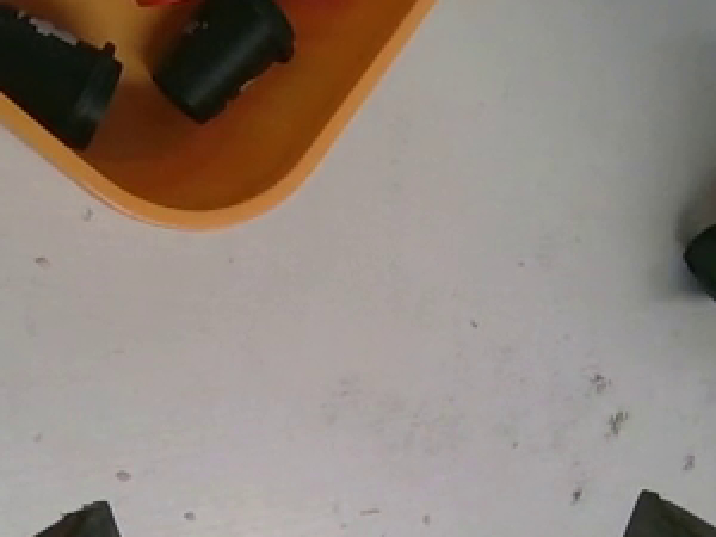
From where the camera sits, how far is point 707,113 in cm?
48.2

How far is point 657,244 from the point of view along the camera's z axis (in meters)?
0.471

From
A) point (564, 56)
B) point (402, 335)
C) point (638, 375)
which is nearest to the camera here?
point (402, 335)

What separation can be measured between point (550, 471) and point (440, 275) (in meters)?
0.120

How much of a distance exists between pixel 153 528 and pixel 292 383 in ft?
0.251

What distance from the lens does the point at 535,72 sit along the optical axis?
41.7 centimetres

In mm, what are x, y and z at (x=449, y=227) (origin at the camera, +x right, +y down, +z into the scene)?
(38, -16, 399)

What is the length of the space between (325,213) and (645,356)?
8.00 inches

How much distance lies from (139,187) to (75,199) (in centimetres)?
2.6

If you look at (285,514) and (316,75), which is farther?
(285,514)

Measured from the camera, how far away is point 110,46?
284mm

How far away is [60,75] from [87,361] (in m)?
0.098

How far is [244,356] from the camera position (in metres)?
0.350

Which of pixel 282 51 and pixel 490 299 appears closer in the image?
pixel 282 51

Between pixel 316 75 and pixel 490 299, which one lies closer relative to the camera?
pixel 316 75

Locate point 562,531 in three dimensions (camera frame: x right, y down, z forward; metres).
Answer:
(0.100, 0.129, 0.455)

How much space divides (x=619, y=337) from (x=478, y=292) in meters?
0.095

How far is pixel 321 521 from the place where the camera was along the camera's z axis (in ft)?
1.234

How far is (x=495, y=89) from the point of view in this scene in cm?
40.5

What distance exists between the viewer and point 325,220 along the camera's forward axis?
0.365 meters

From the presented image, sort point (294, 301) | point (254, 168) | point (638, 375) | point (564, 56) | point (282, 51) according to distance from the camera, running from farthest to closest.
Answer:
1. point (638, 375)
2. point (564, 56)
3. point (294, 301)
4. point (282, 51)
5. point (254, 168)

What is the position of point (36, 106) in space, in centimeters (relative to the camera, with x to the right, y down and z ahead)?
(-9.3, -4.7, 27.1)

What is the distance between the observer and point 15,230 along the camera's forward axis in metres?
0.300
